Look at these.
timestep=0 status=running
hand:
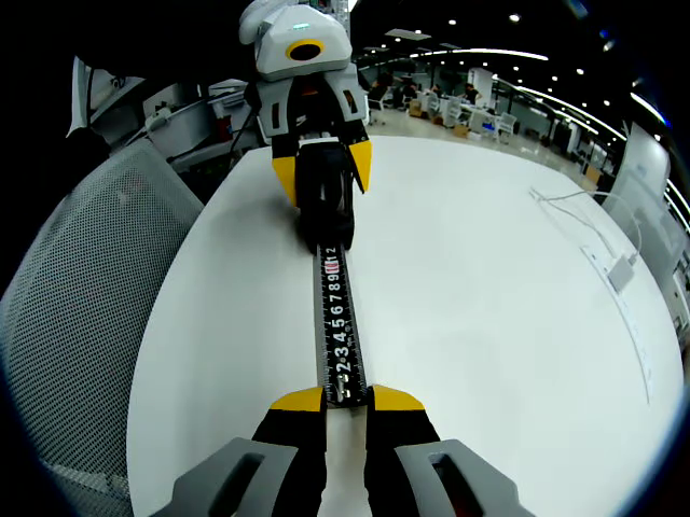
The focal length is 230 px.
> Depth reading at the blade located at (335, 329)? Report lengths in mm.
Roughly 142 millimetres
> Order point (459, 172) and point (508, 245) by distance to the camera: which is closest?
Point (508, 245)
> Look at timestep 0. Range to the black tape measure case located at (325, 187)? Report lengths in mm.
Roughly 172 millimetres
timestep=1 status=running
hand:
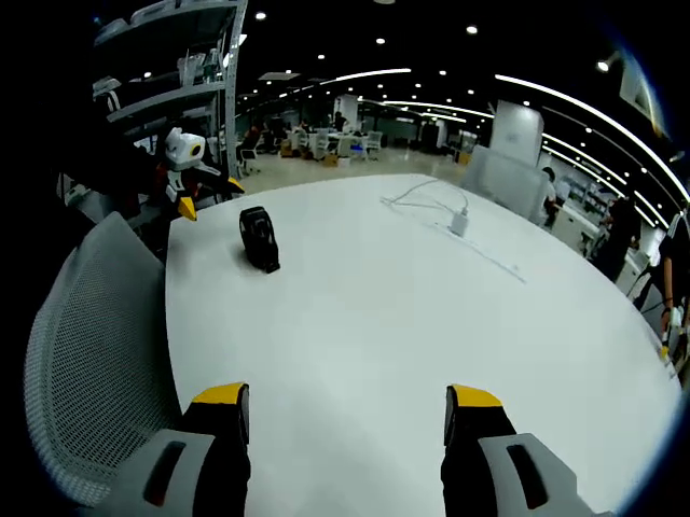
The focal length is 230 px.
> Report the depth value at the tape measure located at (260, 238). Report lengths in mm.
Roughly 330 millimetres
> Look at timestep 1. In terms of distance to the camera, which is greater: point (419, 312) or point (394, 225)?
Point (394, 225)
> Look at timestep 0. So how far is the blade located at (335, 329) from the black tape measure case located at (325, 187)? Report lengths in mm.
Roughly 108 millimetres
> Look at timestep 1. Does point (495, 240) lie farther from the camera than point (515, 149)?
Nope
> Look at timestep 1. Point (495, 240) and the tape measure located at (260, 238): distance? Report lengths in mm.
Roughly 500 millimetres
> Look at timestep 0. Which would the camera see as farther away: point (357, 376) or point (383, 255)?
Point (383, 255)
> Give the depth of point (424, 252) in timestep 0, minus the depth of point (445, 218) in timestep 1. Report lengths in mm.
-325 millimetres
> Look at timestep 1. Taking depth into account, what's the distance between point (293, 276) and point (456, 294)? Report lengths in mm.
Roughly 237 millimetres
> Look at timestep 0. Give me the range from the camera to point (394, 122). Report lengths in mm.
Roughly 3269 millimetres
